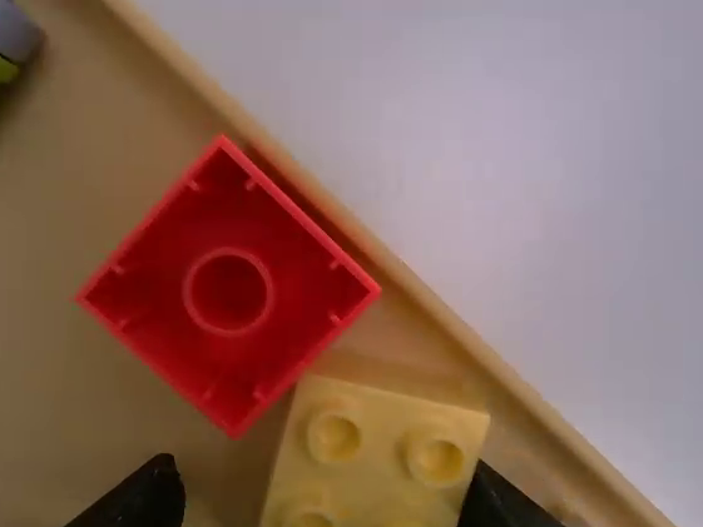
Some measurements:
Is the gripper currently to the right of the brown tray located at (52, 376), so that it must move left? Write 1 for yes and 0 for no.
1

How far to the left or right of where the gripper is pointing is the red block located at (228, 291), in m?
0.014 meters left

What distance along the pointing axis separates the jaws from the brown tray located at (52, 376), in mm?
Approx. 10 millimeters

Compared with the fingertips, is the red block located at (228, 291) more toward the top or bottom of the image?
Top

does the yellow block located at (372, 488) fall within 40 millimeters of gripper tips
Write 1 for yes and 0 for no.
1

